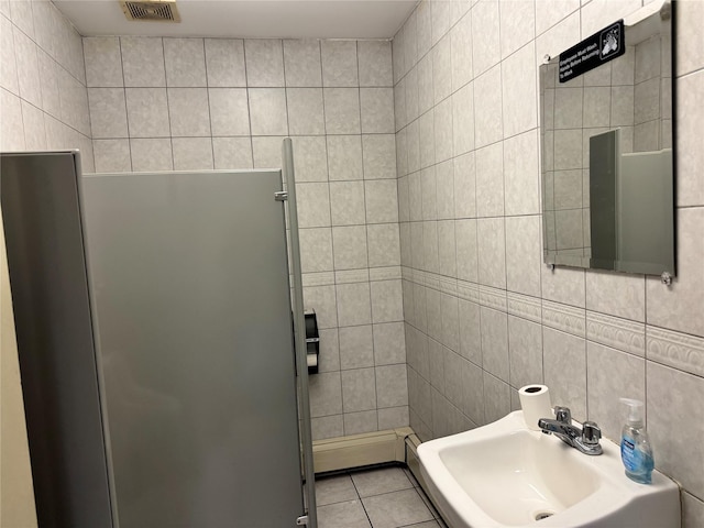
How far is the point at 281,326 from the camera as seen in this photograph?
5.94 ft

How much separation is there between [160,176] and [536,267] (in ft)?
4.44

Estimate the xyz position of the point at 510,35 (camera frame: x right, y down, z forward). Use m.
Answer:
(0.53, -0.76, 1.58)

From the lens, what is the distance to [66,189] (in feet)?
3.39

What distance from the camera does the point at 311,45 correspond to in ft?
9.00

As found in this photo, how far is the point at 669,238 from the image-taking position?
41.1 inches

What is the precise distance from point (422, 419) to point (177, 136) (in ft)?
7.01

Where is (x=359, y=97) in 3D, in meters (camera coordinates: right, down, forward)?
(0.04, -0.99, 2.82)

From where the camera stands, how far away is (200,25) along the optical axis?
249 centimetres

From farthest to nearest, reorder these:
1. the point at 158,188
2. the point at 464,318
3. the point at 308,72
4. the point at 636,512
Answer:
1. the point at 308,72
2. the point at 464,318
3. the point at 158,188
4. the point at 636,512

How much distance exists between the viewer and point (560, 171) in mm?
1396

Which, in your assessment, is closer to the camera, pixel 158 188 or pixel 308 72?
pixel 158 188

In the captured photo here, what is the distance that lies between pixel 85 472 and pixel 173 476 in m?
0.82

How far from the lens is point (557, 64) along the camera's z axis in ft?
4.47

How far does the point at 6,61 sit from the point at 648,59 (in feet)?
6.53

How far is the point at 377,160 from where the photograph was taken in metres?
2.87

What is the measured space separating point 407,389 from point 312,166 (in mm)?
1513

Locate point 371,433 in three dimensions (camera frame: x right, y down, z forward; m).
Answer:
(0.12, 1.07, 2.98)

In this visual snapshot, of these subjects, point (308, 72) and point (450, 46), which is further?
point (308, 72)

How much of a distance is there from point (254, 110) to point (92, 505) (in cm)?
217

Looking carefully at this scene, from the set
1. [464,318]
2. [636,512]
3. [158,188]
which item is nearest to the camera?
[636,512]

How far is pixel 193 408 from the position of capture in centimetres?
181

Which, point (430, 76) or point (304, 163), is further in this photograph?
point (304, 163)
